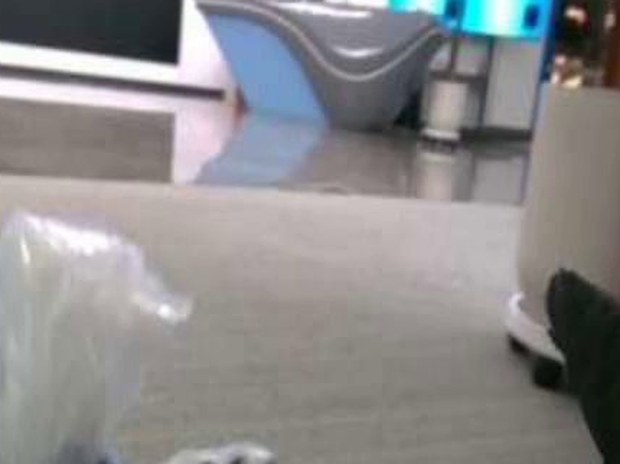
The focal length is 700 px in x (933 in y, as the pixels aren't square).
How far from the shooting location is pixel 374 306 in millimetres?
2009

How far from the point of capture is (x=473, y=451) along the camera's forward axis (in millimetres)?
1298

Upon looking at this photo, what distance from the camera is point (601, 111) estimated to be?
4.888ft

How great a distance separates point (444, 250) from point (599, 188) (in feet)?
4.229

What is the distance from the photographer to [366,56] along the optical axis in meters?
5.365

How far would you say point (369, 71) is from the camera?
17.568 feet

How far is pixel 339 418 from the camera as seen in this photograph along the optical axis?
1323 mm

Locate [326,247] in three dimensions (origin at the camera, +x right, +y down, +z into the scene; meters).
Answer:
(0.049, 0.043, 2.522)

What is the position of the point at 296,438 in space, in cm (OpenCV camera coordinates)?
(-2.6, 27.1, 121.8)

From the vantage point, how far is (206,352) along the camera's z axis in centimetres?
149.1

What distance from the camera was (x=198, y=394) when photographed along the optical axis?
1.305m

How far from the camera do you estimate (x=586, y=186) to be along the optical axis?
5.021 feet

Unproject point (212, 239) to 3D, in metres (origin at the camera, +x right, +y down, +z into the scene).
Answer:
(-0.321, 0.020, 2.273)
